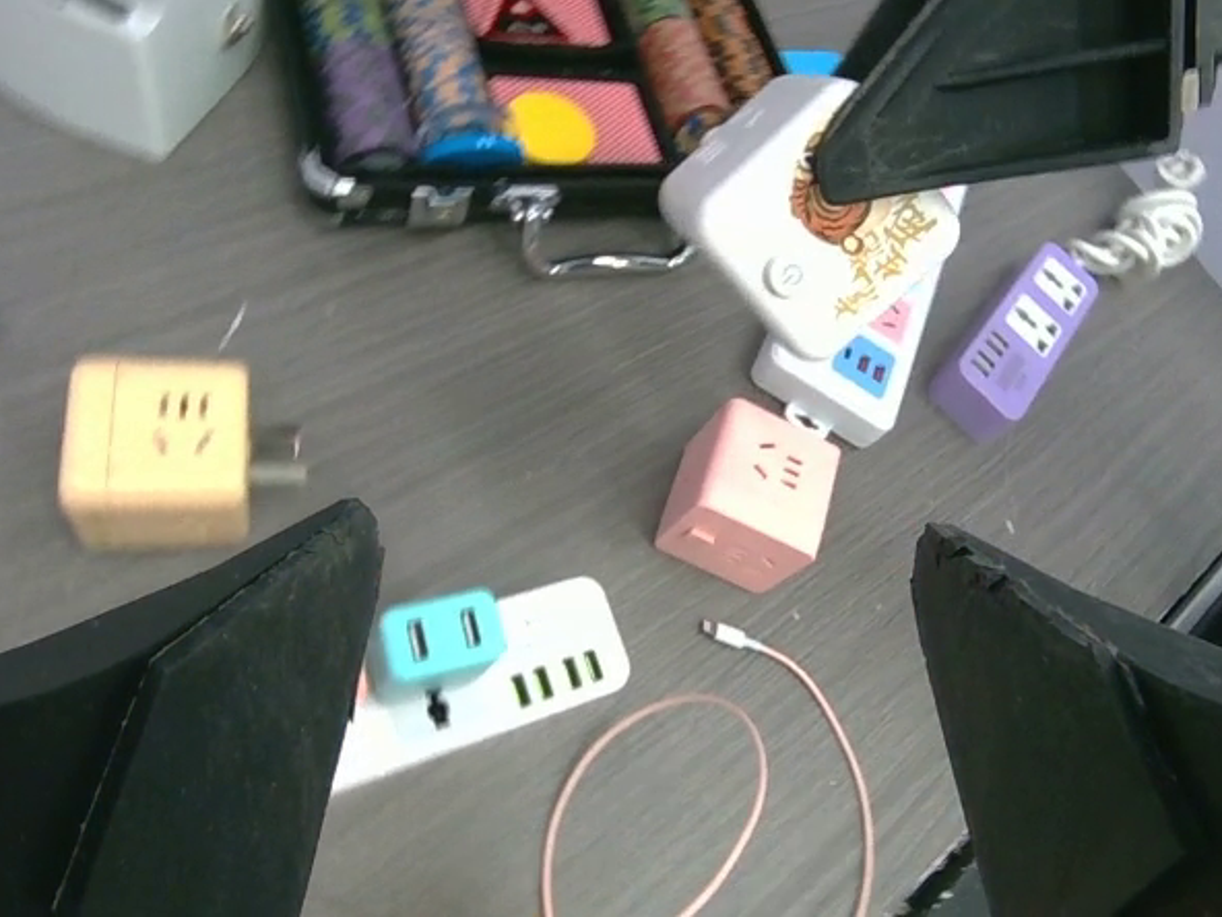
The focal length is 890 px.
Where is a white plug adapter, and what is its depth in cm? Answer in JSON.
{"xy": [820, 261], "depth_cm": 23.4}
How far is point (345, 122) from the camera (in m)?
0.415
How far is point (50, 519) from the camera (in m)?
0.337
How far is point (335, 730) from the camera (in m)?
0.128
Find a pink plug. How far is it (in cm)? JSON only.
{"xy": [752, 488], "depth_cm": 38.9}
